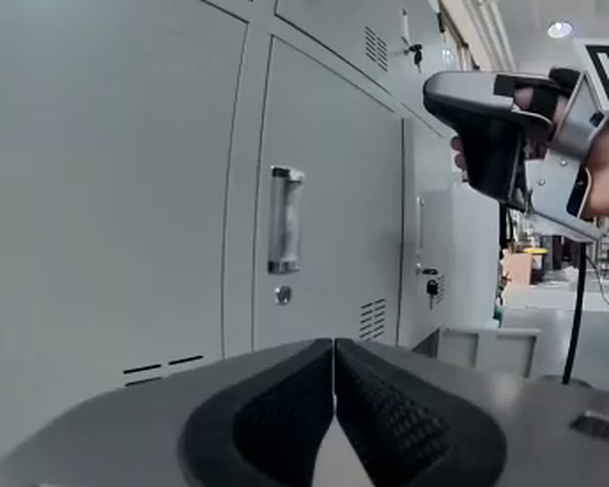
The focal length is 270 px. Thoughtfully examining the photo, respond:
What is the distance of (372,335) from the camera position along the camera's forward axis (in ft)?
1.32

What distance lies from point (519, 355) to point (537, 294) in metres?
3.26

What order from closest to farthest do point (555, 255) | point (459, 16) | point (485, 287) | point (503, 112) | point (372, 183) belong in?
point (503, 112)
point (372, 183)
point (485, 287)
point (459, 16)
point (555, 255)

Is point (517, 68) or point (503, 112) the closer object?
point (503, 112)

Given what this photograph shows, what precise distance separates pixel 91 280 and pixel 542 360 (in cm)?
229.9

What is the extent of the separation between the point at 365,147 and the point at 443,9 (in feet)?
16.18

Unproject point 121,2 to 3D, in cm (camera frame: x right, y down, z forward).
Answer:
(-15.1, -18.3, 14.0)

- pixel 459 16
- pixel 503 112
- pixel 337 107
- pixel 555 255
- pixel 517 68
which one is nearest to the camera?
pixel 503 112

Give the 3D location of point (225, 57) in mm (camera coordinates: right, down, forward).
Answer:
(-76, -169, 209)

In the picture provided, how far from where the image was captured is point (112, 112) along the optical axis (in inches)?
6.21

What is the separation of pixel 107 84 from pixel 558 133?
0.32 metres

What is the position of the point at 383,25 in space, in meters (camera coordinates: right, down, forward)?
(0.141, -0.402, 0.386)

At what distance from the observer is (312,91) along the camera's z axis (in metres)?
0.28

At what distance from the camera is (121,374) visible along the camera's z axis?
176 millimetres

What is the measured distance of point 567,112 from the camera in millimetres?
119

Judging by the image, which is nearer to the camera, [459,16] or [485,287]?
[485,287]

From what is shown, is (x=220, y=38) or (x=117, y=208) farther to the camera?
(x=220, y=38)

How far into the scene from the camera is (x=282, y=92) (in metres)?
0.26

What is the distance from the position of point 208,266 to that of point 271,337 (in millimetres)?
103

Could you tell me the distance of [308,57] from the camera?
27.5 cm

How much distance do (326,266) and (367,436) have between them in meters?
0.23

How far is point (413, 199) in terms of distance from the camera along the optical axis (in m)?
0.44

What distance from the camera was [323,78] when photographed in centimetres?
29.5
